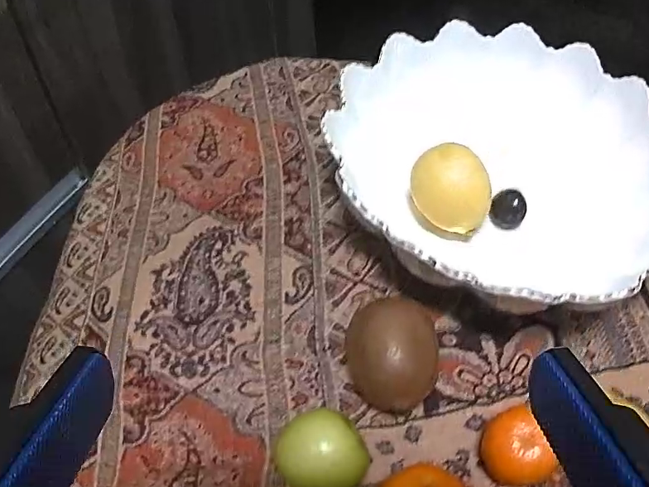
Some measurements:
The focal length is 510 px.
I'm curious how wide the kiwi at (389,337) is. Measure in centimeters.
about 5.0 cm
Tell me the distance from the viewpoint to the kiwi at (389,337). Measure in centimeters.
about 26.0 cm
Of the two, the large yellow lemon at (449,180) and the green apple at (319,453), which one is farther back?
the large yellow lemon
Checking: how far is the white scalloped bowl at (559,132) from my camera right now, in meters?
about 0.410 m
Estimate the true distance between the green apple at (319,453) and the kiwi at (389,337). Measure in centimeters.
about 7.1 cm
